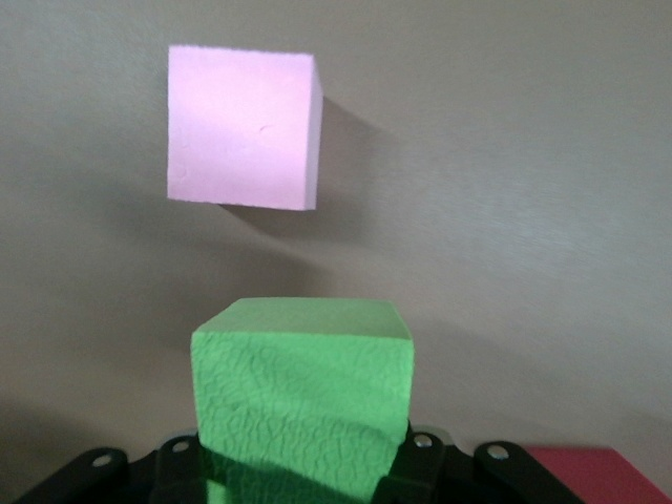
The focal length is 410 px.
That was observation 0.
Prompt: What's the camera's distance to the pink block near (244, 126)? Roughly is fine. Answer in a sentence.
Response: The pink block near (244, 126) sits about 166 millimeters away.

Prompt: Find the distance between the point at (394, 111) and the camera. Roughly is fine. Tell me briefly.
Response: About 218 millimeters.

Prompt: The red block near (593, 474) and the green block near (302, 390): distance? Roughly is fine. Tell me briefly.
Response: Looks like 204 millimeters.

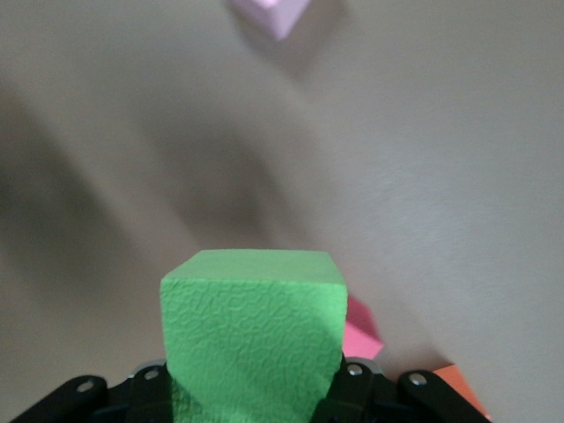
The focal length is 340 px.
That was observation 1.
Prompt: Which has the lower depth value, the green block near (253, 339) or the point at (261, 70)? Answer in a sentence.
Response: The green block near (253, 339) is closer.

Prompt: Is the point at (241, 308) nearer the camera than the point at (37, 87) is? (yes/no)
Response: yes

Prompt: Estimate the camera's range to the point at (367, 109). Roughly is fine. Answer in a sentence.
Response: It's about 262 millimeters away.

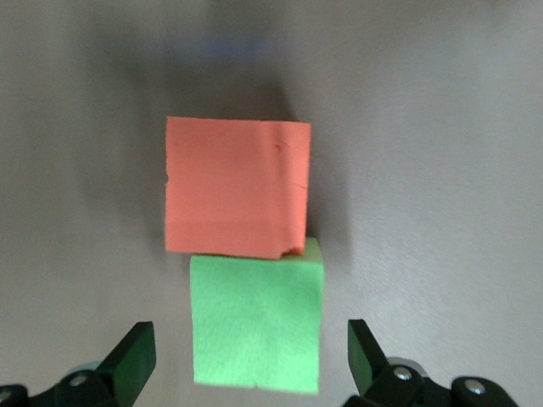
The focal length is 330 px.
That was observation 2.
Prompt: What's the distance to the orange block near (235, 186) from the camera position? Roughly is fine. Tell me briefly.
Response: About 140 millimeters from the camera.

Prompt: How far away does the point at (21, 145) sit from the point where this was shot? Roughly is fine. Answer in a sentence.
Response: It's 210 millimeters away.

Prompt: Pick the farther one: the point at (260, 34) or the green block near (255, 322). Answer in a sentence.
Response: The point at (260, 34) is deeper.

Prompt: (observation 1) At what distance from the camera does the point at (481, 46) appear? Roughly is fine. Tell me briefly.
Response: Maybe 246 millimeters.

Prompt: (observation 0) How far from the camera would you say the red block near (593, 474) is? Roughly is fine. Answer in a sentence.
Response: I'd estimate 220 millimeters.

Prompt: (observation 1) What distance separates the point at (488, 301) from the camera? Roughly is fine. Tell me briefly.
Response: Looks like 274 millimeters.

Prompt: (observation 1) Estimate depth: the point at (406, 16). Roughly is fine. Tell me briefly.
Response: Maybe 249 millimeters.

